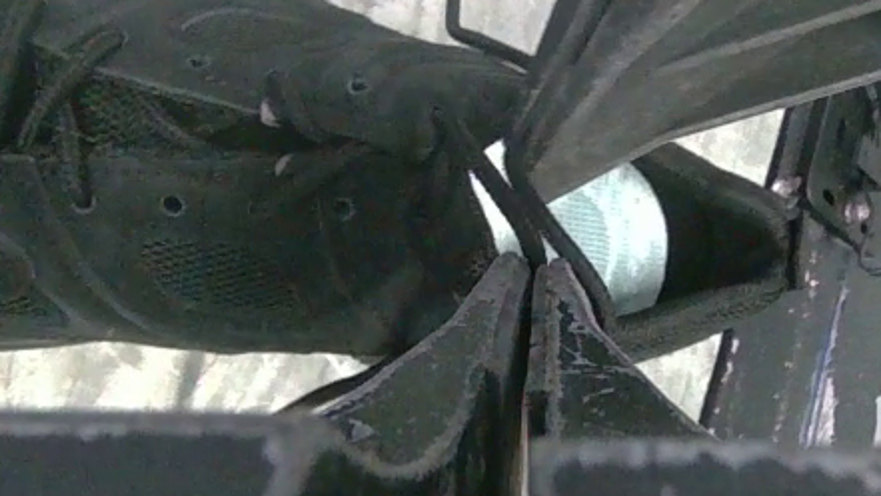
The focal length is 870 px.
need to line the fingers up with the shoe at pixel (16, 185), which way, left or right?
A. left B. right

A. left

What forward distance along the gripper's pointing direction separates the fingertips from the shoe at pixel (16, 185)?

10 millimeters

